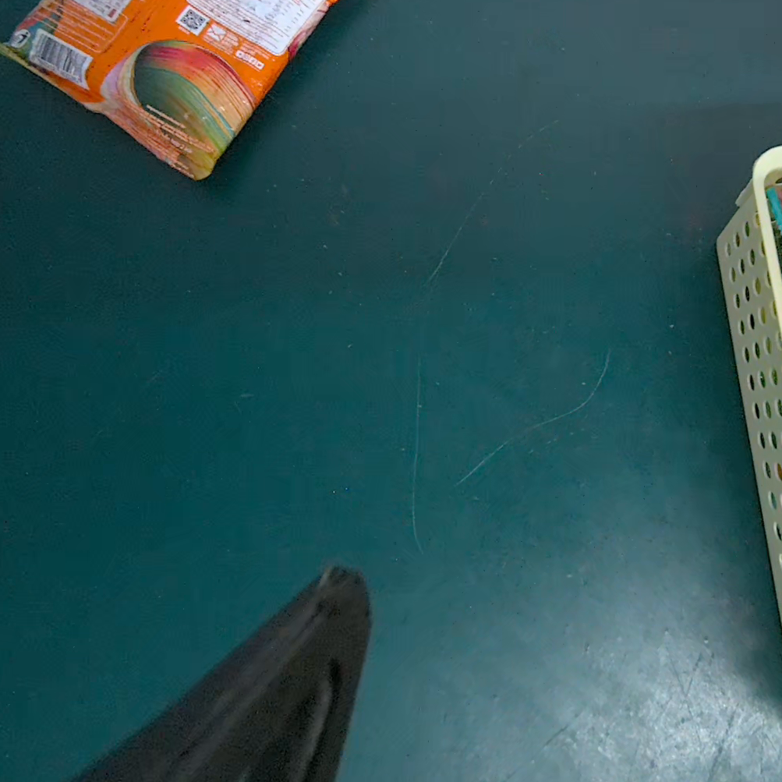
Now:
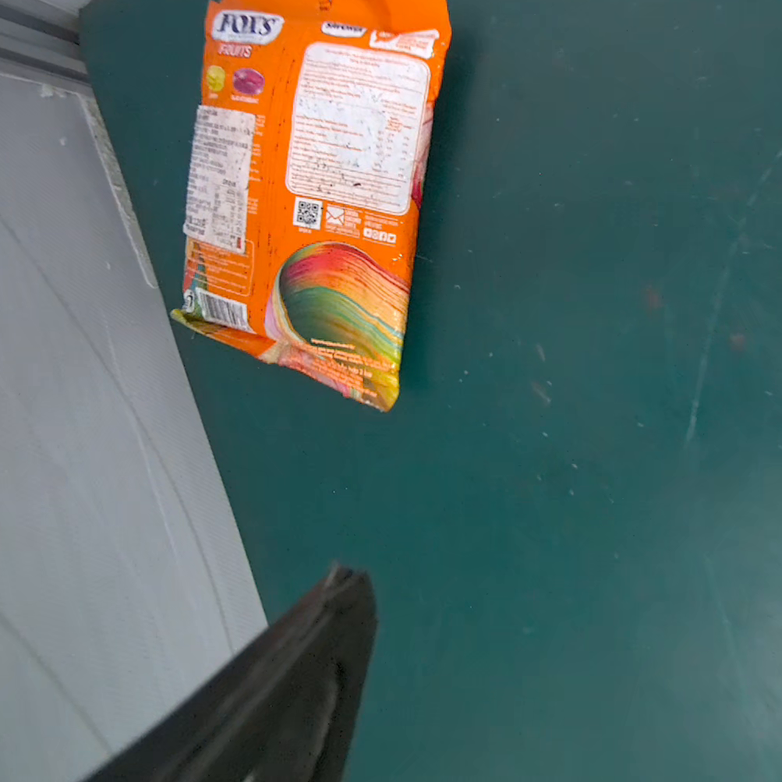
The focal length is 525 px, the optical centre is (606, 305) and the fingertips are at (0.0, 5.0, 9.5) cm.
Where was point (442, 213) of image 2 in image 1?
[304, 75]
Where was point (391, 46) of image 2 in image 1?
out of view
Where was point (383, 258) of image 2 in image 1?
[245, 75]
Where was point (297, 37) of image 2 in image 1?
out of view
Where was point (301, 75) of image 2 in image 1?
out of view
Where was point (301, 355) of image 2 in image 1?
[127, 115]
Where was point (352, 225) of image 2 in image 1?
[228, 44]
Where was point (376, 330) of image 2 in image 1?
[212, 121]
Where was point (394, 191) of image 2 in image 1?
[276, 37]
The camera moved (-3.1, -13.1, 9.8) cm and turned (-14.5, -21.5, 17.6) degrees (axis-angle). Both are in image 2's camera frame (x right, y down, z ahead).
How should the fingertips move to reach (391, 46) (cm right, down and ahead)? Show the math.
In image 1: out of view, so can't triangulate
Depth ≈ 22.0 cm
Right of the camera ≈ -9.1 cm
Down from the camera ≈ -10.2 cm
Offset = (right, down, depth) - fingertips = (-9.1, -10.2, 22.0) - (0.0, 5.0, 9.5) = (-9.1, -15.2, 12.5) cm
Would closing now pinch that exact spot? no
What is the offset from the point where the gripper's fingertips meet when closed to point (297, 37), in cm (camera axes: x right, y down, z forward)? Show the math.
In image 1: out of view, so can't triangulate
Depth ≈ 23.3 cm
Right of the camera ≈ -13.8 cm
Down from the camera ≈ -11.2 cm
Offset = (right, down, depth) - fingertips = (-13.8, -11.2, 23.3) - (0.0, 5.0, 9.5) = (-13.8, -16.2, 13.8) cm
Would closing now pinch that exact spot? no
